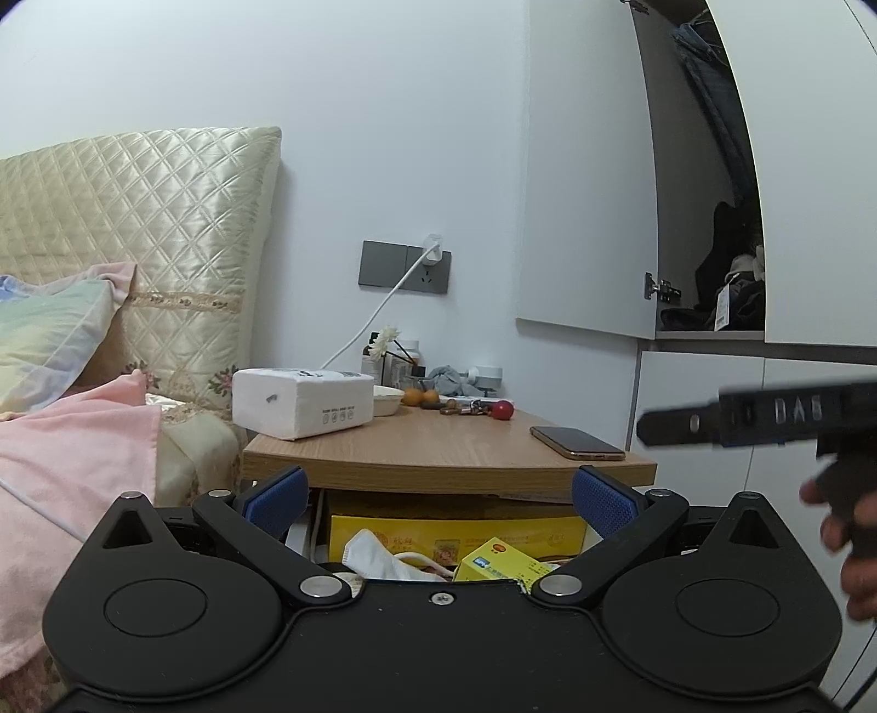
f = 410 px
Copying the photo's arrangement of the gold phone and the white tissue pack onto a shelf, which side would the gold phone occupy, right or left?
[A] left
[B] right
[B]
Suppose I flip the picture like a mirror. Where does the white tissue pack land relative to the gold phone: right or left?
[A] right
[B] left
[A]
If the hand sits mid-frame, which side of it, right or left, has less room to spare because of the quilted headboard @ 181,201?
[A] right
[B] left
[B]
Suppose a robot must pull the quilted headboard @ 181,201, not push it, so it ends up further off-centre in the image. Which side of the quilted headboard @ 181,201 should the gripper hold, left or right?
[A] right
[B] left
[B]
